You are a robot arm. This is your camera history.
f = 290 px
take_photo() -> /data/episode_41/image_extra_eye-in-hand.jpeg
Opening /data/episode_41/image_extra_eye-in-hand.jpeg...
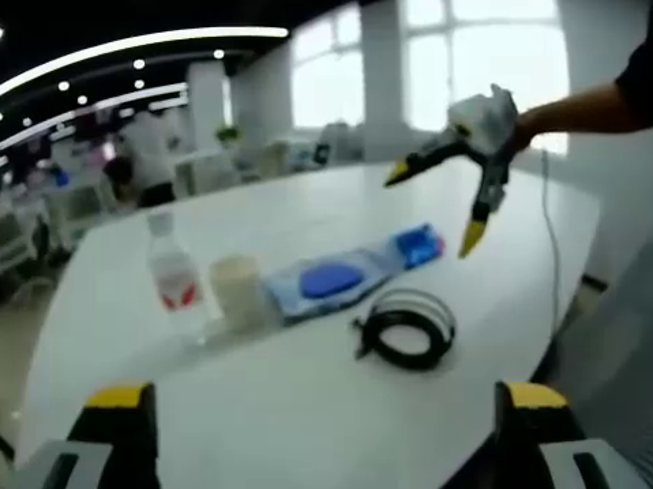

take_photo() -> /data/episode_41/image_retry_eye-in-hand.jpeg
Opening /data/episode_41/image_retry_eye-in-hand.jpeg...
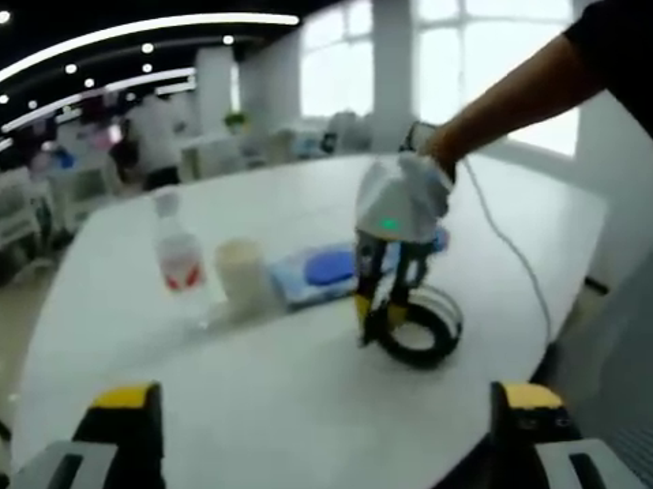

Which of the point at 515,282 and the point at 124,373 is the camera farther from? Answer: point at 515,282
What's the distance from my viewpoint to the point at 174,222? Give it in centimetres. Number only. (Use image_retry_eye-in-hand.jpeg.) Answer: 28.6
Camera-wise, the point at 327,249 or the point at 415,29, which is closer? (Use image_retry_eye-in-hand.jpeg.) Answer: point at 327,249
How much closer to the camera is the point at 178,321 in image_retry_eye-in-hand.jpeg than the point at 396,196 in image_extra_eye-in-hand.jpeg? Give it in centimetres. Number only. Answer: 59.6
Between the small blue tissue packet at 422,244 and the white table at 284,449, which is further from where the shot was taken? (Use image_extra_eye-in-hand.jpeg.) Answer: small blue tissue packet
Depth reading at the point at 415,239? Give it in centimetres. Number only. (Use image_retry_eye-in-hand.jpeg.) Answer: 24.7
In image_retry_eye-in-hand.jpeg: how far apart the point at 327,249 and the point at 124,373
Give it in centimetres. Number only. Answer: 37.3
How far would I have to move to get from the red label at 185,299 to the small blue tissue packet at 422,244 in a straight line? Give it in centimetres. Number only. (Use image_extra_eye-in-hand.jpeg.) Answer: 42.9
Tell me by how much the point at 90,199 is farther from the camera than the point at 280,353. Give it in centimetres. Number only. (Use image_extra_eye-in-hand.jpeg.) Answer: 139.3
